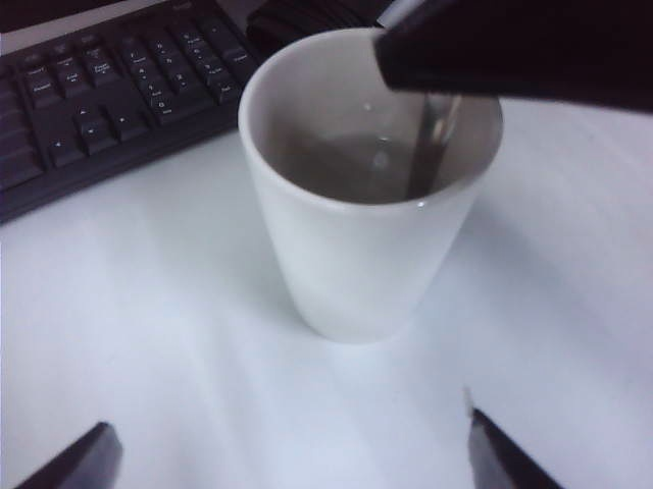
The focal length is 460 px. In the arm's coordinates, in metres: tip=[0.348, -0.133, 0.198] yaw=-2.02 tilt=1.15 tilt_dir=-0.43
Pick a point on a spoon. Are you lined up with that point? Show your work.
Spoon: pixel (430, 142)
Going straight down, the gripper lands: below the image
Error right in the image ≈ 0.042 m
Error up in the image ≈ 0.111 m
Image right, in the arm's axes = (cos(yaw), sin(yaw)) = (cos(-2.02), sin(-2.02)) = (-0.434, -0.901)
Image up, in the arm's axes = (-sin(yaw), cos(yaw)) = (0.901, -0.434)
Move = error right * image right + error up * image up = 0.042 * (-0.434, -0.901) + 0.111 * (0.901, -0.434) = (0.082, -0.086) m
Goal = tip + move = (0.348, -0.133) + (0.082, -0.086) = (0.430, -0.219) m
Length of the move = sqrt(0.082^2 + (-0.086)^2) = 0.119 m
Lined up (within 0.02 m)? 0.119 >= 0.02, so no
